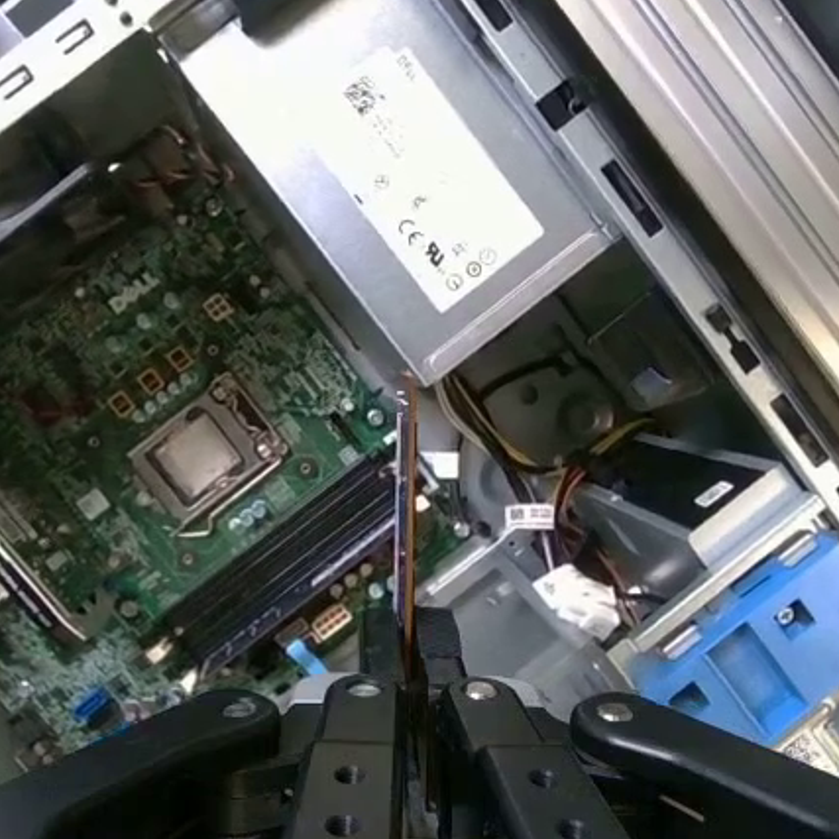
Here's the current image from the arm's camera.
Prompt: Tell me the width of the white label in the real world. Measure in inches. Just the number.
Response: 1.7

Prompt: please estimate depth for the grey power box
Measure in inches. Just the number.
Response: 9.6

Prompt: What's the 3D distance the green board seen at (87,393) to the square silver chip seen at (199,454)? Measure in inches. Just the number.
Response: 2.5

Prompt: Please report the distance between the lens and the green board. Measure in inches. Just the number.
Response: 15.1

